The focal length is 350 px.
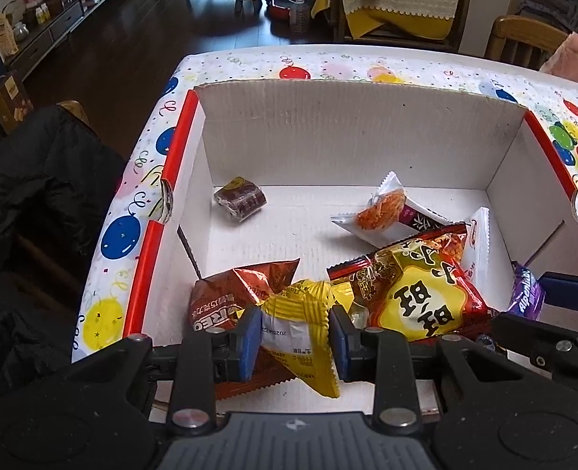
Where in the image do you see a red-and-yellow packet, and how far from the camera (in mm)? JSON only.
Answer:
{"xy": [421, 292], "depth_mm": 194}

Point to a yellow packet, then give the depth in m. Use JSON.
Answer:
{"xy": [298, 320], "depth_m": 0.144}

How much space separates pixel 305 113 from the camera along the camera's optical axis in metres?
0.260

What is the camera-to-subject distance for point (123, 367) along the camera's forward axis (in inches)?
2.97

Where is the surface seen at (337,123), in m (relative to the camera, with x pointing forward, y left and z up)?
(0.266, -0.038, 0.087)

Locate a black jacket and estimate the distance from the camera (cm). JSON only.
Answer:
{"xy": [15, 207], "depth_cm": 32.6}

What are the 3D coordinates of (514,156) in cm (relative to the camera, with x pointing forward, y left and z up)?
(26.6, -20.2, 7.0)

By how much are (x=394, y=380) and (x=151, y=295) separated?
12.2cm

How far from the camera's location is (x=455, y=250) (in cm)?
22.7

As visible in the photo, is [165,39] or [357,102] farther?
[165,39]

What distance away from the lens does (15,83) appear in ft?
4.705

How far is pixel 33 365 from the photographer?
0.839 feet

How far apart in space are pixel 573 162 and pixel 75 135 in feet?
2.267

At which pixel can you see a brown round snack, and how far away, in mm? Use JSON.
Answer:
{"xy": [239, 199], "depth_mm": 279}

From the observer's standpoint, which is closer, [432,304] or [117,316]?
[432,304]

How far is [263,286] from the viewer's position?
0.209 meters

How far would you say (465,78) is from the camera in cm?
45.4

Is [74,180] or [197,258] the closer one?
[197,258]

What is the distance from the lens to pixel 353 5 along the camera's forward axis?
1593 mm

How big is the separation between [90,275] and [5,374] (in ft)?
0.442

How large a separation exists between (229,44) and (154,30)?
2.442ft

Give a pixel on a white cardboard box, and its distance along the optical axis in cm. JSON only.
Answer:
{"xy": [345, 135], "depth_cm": 27.6}

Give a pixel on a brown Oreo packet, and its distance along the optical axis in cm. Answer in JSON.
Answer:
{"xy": [223, 297], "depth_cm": 19.7}
